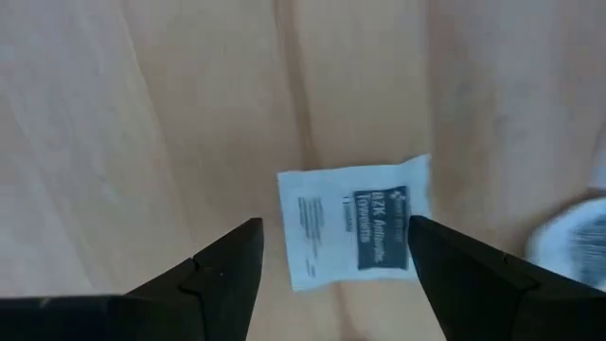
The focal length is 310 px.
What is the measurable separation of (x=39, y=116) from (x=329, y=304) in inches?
4.92

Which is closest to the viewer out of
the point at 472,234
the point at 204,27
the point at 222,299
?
the point at 222,299

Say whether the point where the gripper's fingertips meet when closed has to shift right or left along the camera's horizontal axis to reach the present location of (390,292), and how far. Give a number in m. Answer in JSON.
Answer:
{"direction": "right", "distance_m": 0.025}

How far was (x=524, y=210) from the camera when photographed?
11.6 cm

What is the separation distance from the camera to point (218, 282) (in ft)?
0.22

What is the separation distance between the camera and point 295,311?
126mm

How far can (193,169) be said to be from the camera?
10.8cm

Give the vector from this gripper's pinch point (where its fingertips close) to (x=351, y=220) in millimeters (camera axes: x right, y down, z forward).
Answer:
(7, -2, 4)

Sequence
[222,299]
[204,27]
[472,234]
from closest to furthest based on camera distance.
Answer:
[222,299]
[204,27]
[472,234]

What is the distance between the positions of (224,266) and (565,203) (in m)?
0.13

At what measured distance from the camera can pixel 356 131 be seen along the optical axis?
105 millimetres

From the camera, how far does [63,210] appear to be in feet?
0.36

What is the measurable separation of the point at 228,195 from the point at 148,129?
0.04 metres

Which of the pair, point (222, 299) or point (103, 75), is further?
point (103, 75)

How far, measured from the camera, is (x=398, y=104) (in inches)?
4.06

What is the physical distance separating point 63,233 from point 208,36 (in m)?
0.09

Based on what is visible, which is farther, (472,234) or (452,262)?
(472,234)

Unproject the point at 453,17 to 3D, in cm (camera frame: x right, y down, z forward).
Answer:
(4.7, -4.9, 9.6)

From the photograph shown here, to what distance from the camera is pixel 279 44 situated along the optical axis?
97 millimetres

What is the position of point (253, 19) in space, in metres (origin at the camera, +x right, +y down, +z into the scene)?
(-0.016, -0.048, 0.094)

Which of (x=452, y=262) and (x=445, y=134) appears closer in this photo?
(x=452, y=262)

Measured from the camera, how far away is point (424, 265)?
0.307 ft

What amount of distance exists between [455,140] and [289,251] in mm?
73

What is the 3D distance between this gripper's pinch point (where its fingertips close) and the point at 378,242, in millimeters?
20

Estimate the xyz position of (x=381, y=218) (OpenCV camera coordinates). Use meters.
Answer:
(0.028, 0.017, 0.114)

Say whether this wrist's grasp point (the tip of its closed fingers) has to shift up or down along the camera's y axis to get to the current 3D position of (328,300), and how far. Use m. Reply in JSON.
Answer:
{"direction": "down", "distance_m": 0.033}

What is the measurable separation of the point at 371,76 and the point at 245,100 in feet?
0.14
